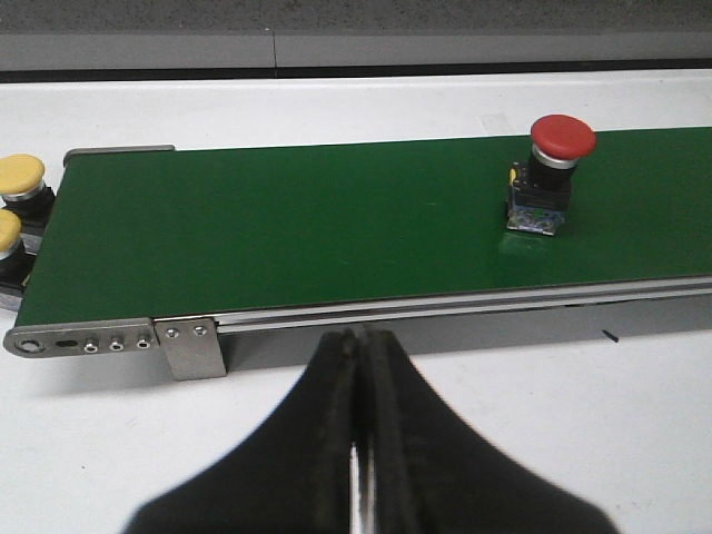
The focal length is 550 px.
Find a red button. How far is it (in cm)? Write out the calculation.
Pixel: (562, 136)
Edges: (532, 137), (595, 137)
Size in pixels = 595 - 532 = 63 px
Real size ≈ 3.7 cm
Depth = focal length × real size / size in pixels = 550 × 3.7 / 63 = 32.3 cm
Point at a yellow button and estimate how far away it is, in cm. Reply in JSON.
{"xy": [20, 169], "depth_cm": 38.2}
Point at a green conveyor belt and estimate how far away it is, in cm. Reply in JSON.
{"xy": [159, 234], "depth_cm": 35.8}
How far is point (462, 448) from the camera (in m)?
0.068
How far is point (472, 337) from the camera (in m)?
0.402
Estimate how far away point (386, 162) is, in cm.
41.6
